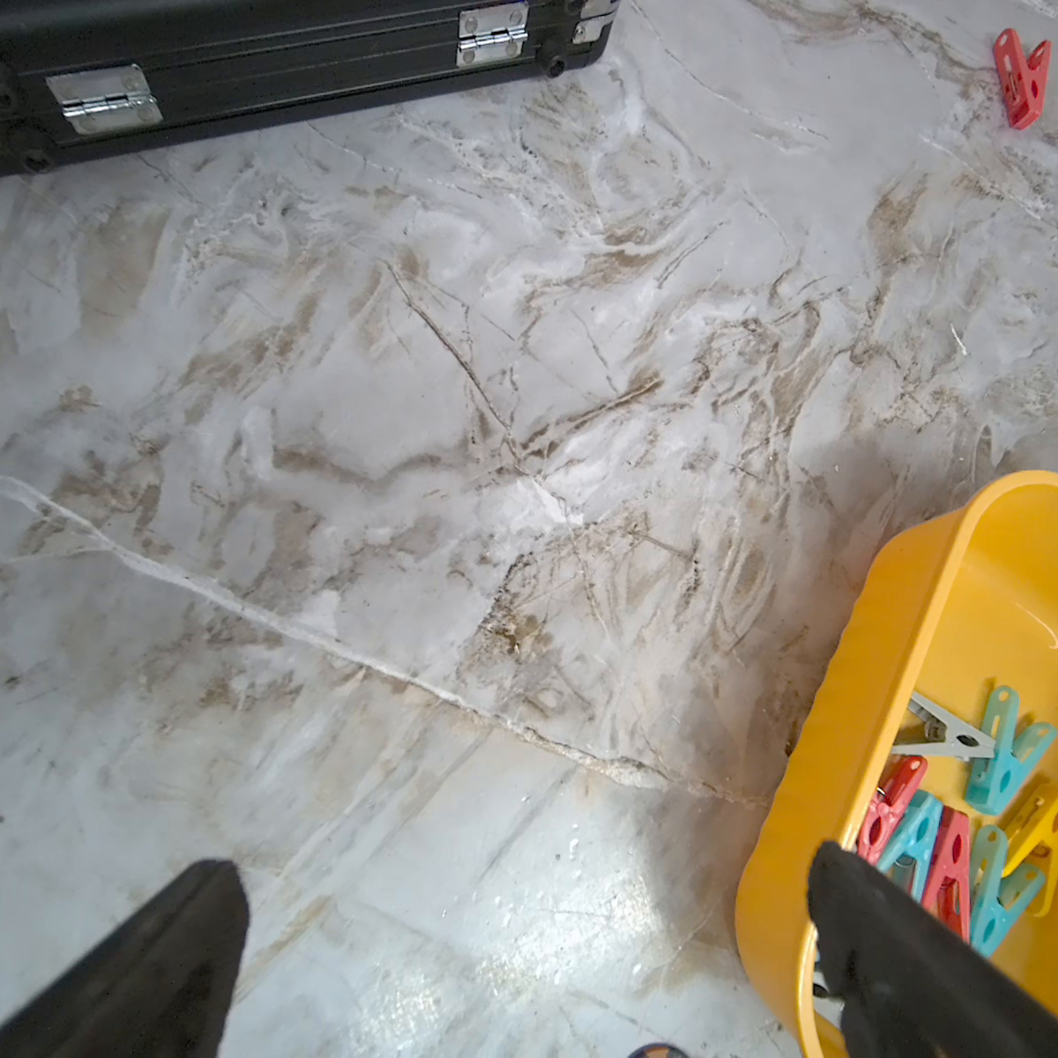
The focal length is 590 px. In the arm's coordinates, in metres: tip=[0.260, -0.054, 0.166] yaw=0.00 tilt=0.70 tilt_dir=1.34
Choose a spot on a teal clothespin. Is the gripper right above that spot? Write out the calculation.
Teal clothespin: at (999, 773)
Going straight down, the gripper lands at: (460, 759)
Error right in the picture ~ 0.251 m
Error up in the picture ~ -0.012 m
Picture right, in the arm's axes = (cos(yaw), sin(yaw)) = (cos(0.00), sin(0.00)) = (1.000, 0.000)
Picture up, in the arm's axes = (-sin(yaw), cos(yaw)) = (0.000, 1.000)
Move = error right * picture right + error up * picture up = 0.251 * (1.000, 0.000) + (-0.012) * (0.000, 1.000) = (0.251, -0.012) m
New position = tip + move = (0.260, -0.054) + (0.251, -0.012) = (0.511, -0.066) m
Distance to move = sqrt(0.251**2 + (-0.012)**2) = 0.251 m
Lined up (within 0.02 m)? 0.251 >= 0.02, so no
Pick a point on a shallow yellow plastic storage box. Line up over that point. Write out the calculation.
Shallow yellow plastic storage box: at (1034, 592)
Going straight down, the gripper lands at: (460, 759)
Error right in the picture ~ 0.287 m
Error up in the picture ~ 0.069 m
Picture right, in the arm's axes = (cos(yaw), sin(yaw)) = (cos(0.00), sin(0.00)) = (1.000, 0.000)
Picture up, in the arm's axes = (-sin(yaw), cos(yaw)) = (0.000, 1.000)
Move = error right * picture right + error up * picture up = 0.287 * (1.000, 0.000) + 0.069 * (0.000, 1.000) = (0.287, 0.069) m
New position = tip + move = (0.260, -0.054) + (0.287, 0.069) = (0.547, 0.015) m
Distance to move = sqrt(0.287**2 + 0.069**2) = 0.295 m
Lined up to begin with (within 0.02 m)? 0.295 >= 0.02, so no
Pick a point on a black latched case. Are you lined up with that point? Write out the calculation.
Black latched case: at (29, 85)
Going straight down, the gripper lands at: (460, 759)
Error right in the picture ~ -0.159 m
Error up in the picture ~ 0.222 m
Picture right, in the arm's axes = (cos(yaw), sin(yaw)) = (cos(0.00), sin(0.00)) = (1.000, 0.000)
Picture up, in the arm's axes = (-sin(yaw), cos(yaw)) = (0.000, 1.000)
Move = error right * picture right + error up * picture up = -0.159 * (1.000, 0.000) + 0.222 * (0.000, 1.000) = (-0.159, 0.222) m
New position = tip + move = (0.260, -0.054) + (-0.159, 0.222) = (0.101, 0.168) m
Distance to move = sqrt((-0.159)**2 + 0.222**2) = 0.273 m
Lined up (within 0.02 m)? 0.273 >= 0.02, so no
